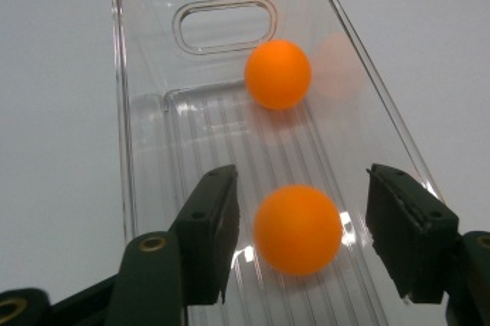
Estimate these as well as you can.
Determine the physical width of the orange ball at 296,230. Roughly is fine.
Roughly 40 millimetres
